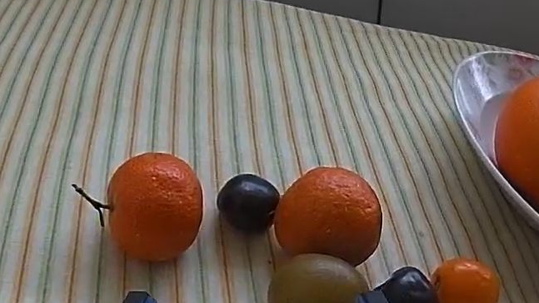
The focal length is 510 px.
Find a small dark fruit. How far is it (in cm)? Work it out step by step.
Position in the image: (249, 199)
Opposite edges: (237, 229), (256, 175)
Size in pixels = sqrt((256 - 237)^2 + (229 - 175)^2) = 57 px
Physical size: about 2.1 cm
Distance = focal length * physical size / size in pixels = 510 * 2.1 / 57 = 18.8 cm
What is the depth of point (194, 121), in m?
0.24
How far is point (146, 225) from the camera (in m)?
0.16
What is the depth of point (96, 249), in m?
0.18
